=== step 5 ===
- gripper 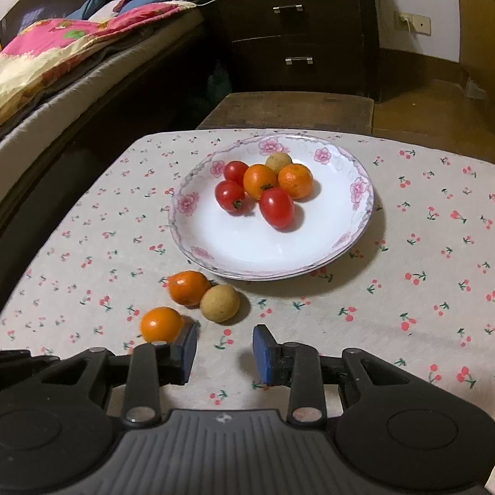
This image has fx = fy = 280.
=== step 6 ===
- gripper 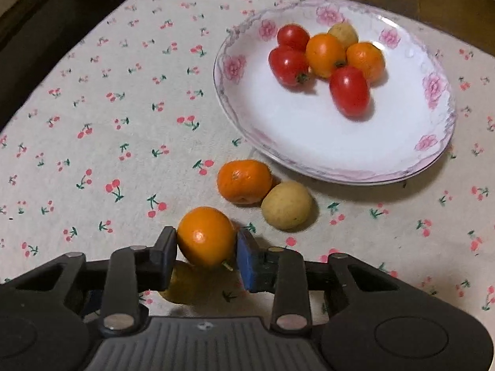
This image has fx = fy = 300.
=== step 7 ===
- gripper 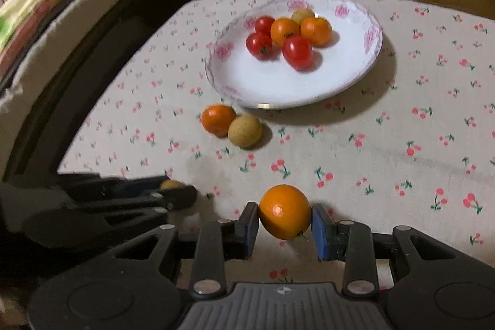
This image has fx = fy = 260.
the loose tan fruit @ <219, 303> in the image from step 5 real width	1 in
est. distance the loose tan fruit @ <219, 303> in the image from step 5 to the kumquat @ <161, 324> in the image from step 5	2 in
